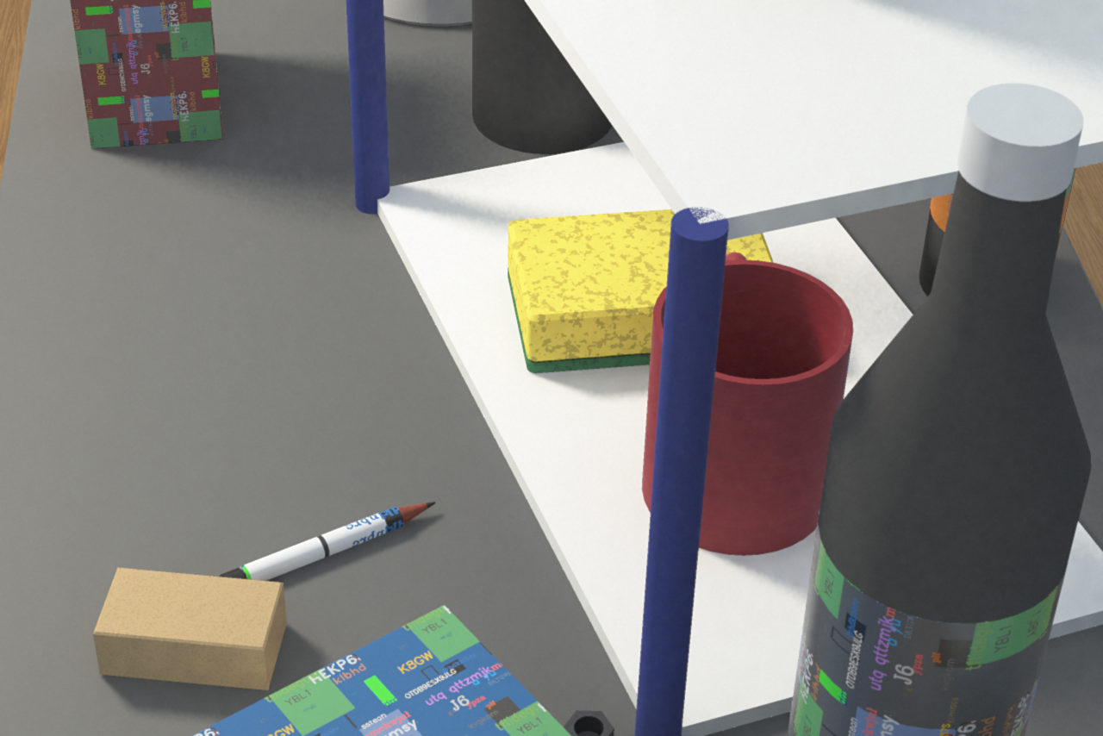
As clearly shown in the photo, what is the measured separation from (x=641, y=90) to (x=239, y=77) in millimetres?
486

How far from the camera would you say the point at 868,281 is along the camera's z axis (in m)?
0.972

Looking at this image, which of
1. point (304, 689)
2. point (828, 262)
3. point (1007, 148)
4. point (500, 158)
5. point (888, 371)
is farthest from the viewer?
point (500, 158)

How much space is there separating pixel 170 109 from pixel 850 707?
54.1cm

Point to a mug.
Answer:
(764,415)

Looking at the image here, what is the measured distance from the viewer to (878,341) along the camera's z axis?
0.938 m

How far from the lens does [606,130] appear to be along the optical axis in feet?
3.525

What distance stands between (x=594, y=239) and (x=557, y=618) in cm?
19.9

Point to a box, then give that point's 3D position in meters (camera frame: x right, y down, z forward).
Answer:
(190, 628), at (-0.133, 0.096, 0.775)

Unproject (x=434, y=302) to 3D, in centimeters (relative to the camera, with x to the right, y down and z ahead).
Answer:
(-5.3, -3.0, 95.2)

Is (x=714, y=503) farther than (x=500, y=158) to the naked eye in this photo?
No

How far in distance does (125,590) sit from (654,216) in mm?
305

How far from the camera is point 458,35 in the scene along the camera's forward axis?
1.148 meters

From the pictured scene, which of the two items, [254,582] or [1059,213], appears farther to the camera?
[254,582]

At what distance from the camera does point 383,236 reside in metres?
1.004

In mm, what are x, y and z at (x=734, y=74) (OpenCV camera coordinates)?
(59, -95, 679)

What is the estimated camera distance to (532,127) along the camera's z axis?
3.449ft

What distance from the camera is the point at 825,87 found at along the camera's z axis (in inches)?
26.54

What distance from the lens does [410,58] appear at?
1129 mm
